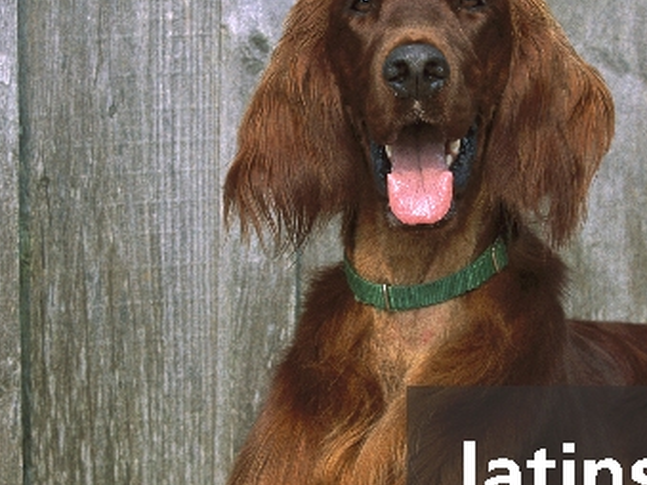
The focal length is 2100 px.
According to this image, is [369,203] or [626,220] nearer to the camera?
[369,203]

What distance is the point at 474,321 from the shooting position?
367 centimetres

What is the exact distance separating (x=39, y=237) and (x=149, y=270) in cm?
25

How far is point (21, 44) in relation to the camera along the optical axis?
4158 mm

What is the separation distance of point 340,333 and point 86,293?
746 millimetres

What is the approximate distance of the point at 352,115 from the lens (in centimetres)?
372

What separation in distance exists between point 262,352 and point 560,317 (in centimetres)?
85

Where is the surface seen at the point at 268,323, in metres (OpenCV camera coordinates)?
(-0.12, 0.17, 4.45)

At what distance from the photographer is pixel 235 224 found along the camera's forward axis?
4384 millimetres

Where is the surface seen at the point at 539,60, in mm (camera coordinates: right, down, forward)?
(387, -327, 3771)

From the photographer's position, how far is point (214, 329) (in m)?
4.39

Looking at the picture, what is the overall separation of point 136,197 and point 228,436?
0.55m

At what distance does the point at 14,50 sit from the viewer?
13.5 ft

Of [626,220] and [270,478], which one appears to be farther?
[626,220]

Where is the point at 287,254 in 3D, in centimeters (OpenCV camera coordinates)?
(-8, 3, 448)

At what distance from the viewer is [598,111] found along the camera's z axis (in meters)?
3.79

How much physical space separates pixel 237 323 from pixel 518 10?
101 centimetres

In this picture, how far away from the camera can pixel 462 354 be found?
363cm

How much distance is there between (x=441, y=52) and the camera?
3511 millimetres

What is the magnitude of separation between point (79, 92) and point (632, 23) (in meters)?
1.34

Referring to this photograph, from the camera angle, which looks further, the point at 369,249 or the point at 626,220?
the point at 626,220
